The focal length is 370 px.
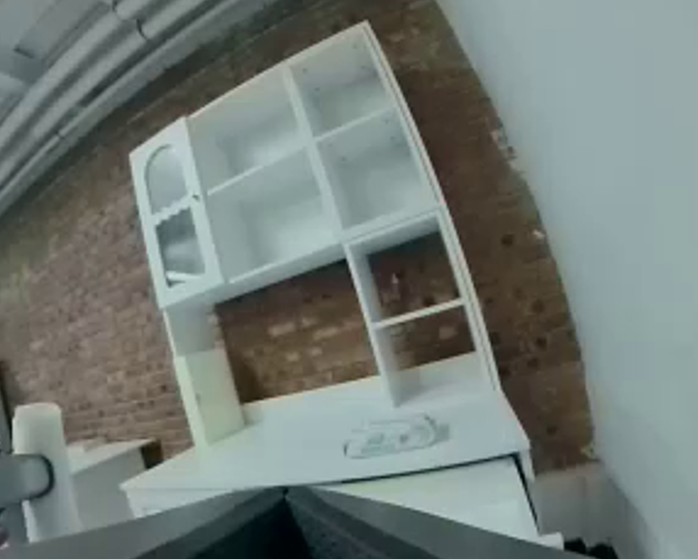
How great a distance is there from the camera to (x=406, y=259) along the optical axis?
127.3 cm

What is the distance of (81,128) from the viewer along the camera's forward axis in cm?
172.6

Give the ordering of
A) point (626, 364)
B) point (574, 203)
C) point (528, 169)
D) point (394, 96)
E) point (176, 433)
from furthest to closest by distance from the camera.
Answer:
point (176, 433) > point (528, 169) > point (394, 96) > point (574, 203) > point (626, 364)

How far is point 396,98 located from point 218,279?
2.498 ft

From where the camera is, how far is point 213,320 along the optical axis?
1.46m

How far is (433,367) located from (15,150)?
2.44 metres

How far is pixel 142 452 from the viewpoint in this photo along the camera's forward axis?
143.3 cm

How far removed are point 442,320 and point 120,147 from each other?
5.783ft

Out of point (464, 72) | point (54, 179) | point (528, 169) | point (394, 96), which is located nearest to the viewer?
point (394, 96)

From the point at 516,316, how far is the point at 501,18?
0.87 metres

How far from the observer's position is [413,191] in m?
1.21

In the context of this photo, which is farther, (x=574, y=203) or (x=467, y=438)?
(x=574, y=203)

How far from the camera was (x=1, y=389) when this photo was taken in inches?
75.27

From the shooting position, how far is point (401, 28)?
132.4 cm

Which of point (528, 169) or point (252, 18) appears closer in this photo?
point (528, 169)

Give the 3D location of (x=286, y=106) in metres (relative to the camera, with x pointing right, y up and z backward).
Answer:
(-0.221, 0.652, -1.306)

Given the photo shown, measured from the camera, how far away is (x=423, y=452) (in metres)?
0.64

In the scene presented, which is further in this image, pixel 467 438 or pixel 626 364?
pixel 626 364

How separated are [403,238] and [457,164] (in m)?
0.36

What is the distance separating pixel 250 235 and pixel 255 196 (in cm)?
15.1

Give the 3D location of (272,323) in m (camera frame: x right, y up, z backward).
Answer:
(-0.297, -0.170, -1.396)

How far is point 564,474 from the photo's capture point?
1.08 m

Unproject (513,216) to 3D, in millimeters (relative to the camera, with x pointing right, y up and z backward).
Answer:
(550, 213, -1195)
